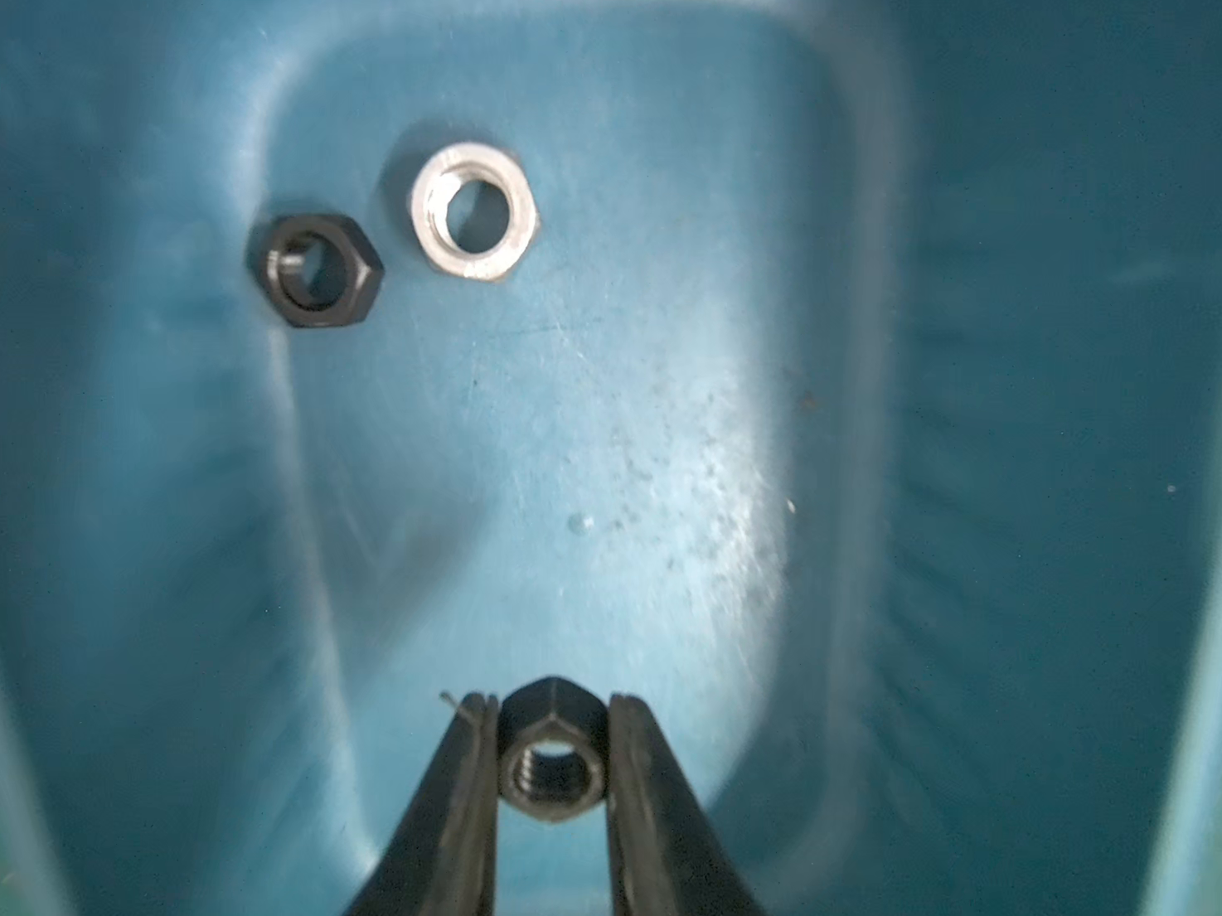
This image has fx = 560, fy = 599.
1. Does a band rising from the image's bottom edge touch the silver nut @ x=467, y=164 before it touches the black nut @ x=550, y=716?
No
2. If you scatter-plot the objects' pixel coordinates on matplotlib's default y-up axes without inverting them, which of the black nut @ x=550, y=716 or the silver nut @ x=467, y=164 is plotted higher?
The black nut
